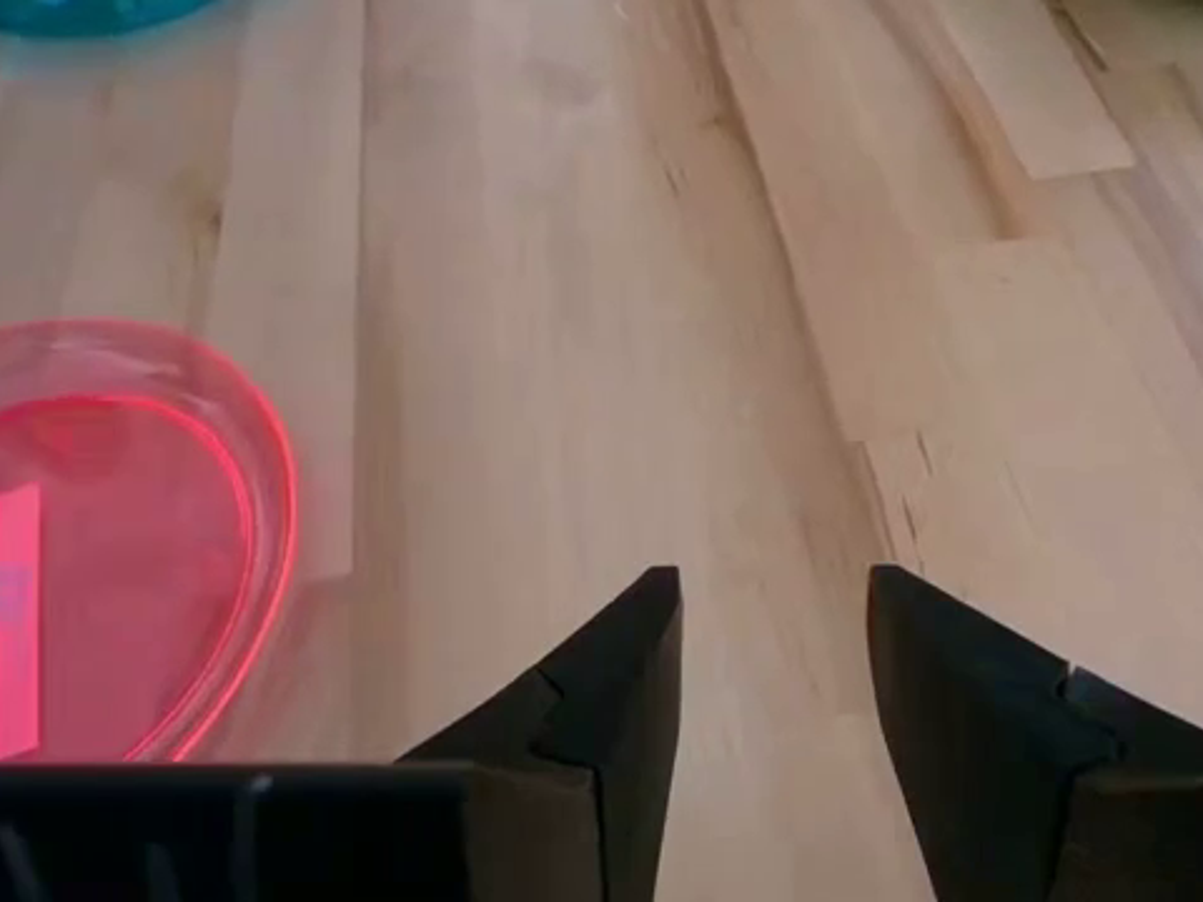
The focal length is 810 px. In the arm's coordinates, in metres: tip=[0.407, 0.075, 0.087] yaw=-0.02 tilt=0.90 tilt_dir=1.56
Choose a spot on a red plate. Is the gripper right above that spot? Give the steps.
Red plate: pixel (104, 472)
Going straight down, the gripper lands at: (759, 741)
Offset right in the picture ≈ -0.178 m
Offset up in the picture ≈ 0.067 m
Picture right, in the arm's axes = (cos(yaw), sin(yaw)) = (cos(-0.02), sin(-0.02)) = (1.000, -0.020)
Picture up, in the arm's axes = (-sin(yaw), cos(yaw)) = (0.020, 1.000)
Move = offset right × picture right + offset up × picture up = -0.178 × (1.000, -0.020) + 0.067 × (0.020, 1.000) = (-0.177, 0.071) m
New position = tip + move = (0.407, 0.075) + (-0.177, 0.071) = (0.230, 0.146) m
Length of the move = √((-0.177)² + 0.071²) = 0.191 m
Lined up (within 0.02 m)? 0.191 ≥ 0.02, so no
